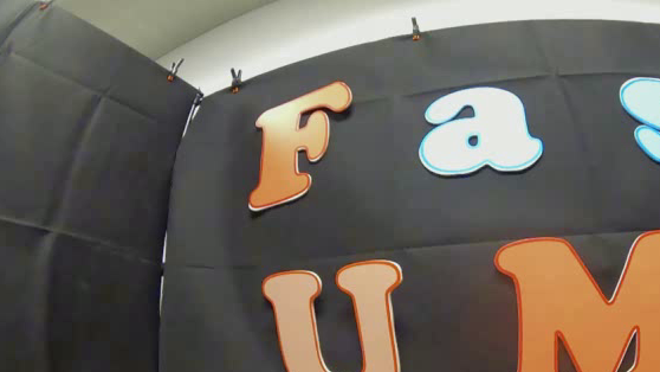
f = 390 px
Input: How far from the camera would you say point x=340, y=5 is? I need it in mm.
Output: 1464 mm.
Input: Does the camera see point x=234, y=261 at a greater distance than point x=422, y=209? Return a boolean.
Output: true
Input: Find the real distance, not the image one, between point x=387, y=334 and point x=353, y=183. I need it in mm.
Output: approx 384 mm
Input: depth of point x=387, y=334
I need it in mm.
Output: I'd say 634 mm.
Input: What's the z-distance of point x=276, y=262 from the camera? I need it in mm.
Output: 842 mm from the camera.
Input: Please report the distance between the lens and point x=240, y=212. I need it in mm.
Output: Point x=240, y=212 sits about 968 mm away.
Input: how far is it point x=276, y=262 to point x=340, y=5
I need it in mm.
Output: Roughly 1252 mm.
